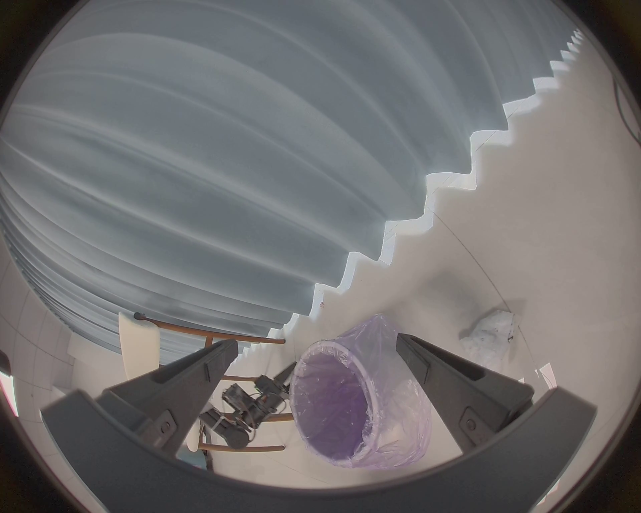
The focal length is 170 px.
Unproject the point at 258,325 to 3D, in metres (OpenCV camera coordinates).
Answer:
(-0.316, 0.349, 0.834)

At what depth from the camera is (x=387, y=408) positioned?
171 mm

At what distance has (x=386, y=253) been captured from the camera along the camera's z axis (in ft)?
1.783

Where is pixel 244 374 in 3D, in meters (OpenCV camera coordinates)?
(-0.604, 0.934, 1.159)

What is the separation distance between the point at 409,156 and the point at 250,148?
382 millimetres

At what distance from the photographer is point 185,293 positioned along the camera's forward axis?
1.872 ft

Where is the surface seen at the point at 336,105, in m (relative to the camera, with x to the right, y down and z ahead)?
(0.028, -0.257, 0.236)

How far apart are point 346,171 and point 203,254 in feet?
1.685

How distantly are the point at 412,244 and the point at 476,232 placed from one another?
7.20 inches

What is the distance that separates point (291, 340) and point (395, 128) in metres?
0.908

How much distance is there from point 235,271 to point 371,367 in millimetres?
534

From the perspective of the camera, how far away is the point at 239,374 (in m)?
1.237

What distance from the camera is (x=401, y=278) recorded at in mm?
473

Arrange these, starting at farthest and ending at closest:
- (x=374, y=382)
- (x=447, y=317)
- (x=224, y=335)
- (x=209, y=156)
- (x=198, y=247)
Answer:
(x=224, y=335) > (x=198, y=247) > (x=447, y=317) > (x=209, y=156) > (x=374, y=382)

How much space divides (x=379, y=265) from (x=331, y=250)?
170mm

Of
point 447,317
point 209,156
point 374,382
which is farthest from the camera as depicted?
point 447,317

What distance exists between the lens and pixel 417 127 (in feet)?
1.061

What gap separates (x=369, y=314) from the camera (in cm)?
52.3

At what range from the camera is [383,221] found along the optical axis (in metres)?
0.535

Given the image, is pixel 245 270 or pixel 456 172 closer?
pixel 456 172

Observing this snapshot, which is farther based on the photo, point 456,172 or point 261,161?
point 456,172

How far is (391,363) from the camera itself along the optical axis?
0.702 ft

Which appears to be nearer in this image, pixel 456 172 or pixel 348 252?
pixel 456 172
